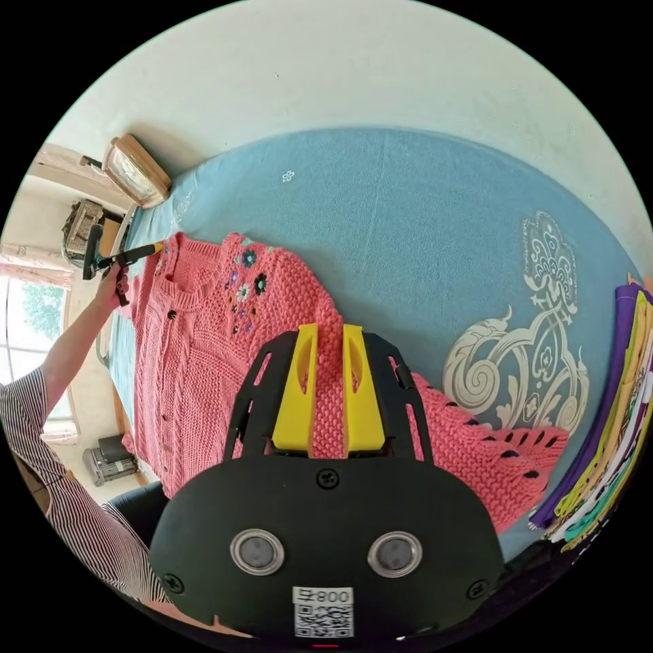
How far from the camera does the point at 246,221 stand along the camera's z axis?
261 mm

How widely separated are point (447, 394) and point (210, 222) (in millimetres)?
471

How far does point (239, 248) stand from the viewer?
24.0 cm

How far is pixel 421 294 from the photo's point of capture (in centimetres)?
17.6

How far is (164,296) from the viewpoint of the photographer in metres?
0.317

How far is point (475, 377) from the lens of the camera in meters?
0.153

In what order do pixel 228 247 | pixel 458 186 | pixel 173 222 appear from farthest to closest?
pixel 173 222 > pixel 228 247 > pixel 458 186

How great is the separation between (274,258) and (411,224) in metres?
0.159

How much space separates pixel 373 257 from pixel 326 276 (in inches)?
2.18

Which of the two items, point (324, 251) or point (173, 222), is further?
point (173, 222)

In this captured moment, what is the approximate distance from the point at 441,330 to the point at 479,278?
0.071 metres

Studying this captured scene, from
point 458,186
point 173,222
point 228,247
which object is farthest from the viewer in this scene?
point 173,222

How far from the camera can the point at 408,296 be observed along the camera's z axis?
18.0 centimetres

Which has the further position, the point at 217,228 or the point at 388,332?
the point at 217,228

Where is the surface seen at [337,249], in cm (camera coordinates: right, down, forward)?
(1.0, -9.5, 20.7)

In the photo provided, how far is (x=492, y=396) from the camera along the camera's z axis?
144 millimetres

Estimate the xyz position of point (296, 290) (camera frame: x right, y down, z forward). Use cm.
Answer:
(-3.3, -4.4, 19.4)

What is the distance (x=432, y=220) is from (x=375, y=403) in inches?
8.08

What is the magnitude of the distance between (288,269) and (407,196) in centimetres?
16.4

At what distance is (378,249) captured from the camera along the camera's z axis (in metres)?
0.191

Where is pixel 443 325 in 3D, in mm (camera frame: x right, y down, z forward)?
(113, -7, 167)

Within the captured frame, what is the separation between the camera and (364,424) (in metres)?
0.066
